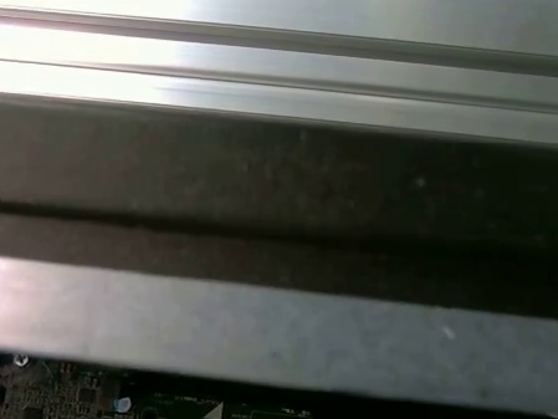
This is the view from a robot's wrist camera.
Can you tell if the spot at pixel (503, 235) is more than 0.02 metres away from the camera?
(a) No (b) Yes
(b) Yes
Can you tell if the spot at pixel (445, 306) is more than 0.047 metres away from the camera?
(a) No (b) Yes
(a) No
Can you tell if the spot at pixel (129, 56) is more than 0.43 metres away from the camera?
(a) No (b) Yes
(a) No
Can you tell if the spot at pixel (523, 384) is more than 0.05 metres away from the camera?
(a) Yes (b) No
(b) No
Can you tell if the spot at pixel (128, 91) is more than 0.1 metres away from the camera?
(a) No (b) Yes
(b) Yes
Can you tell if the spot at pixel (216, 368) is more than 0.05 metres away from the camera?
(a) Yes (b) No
(b) No
